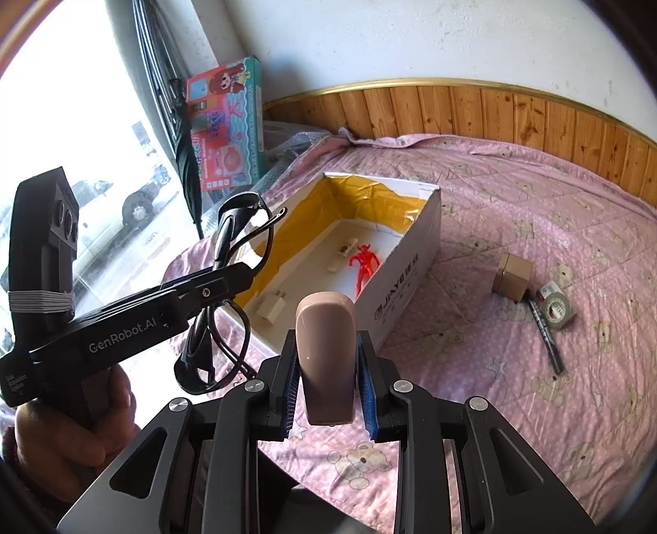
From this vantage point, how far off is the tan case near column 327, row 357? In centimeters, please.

That's 9.5 cm.

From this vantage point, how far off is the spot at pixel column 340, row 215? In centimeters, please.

That's 51.7 cm.

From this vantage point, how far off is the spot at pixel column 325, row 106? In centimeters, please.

That's 76.5 cm.

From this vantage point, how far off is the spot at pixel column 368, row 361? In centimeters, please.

That's 9.5 cm.

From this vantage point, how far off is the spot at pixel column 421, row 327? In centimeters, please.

That's 31.9 cm.

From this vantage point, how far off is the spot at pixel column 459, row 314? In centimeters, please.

That's 31.3 cm.

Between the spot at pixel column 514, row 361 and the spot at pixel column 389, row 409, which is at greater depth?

the spot at pixel column 514, row 361

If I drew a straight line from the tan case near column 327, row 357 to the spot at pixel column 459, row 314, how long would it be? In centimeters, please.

It comes to 28.8 cm.

